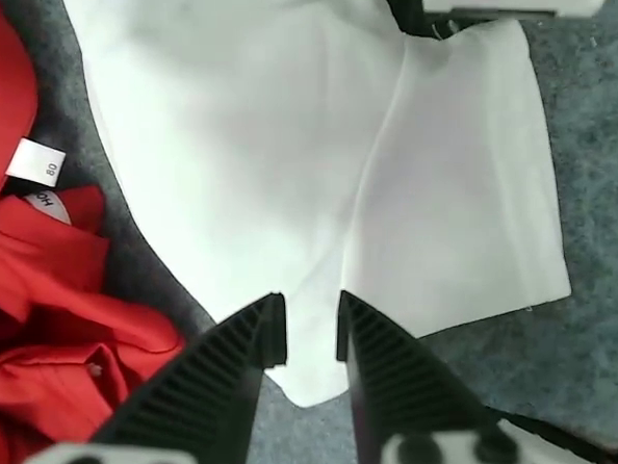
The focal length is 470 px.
Judging by depth only, is the surface at 92,131 nearer to the viewer than the surface at 192,452?
Answer: nope
Estimate depth: the surface at 243,156. [cm]
Answer: 19.0 centimetres
farther from camera: the surface at 69,92 or the surface at 512,444?
Answer: the surface at 69,92
Next, the distance between the surface at 243,156 and the surface at 69,92. [cm]
Answer: 7.5 centimetres
How far is the surface at 597,60 from where the picture was taken in cm?
Answer: 17.0 centimetres
Does the surface at 238,261 fall at a range of less than 30 centimetres from the camera?
Answer: yep
How far are the surface at 192,452 and the surface at 512,444 from each other in cm?
Answer: 5.3 centimetres
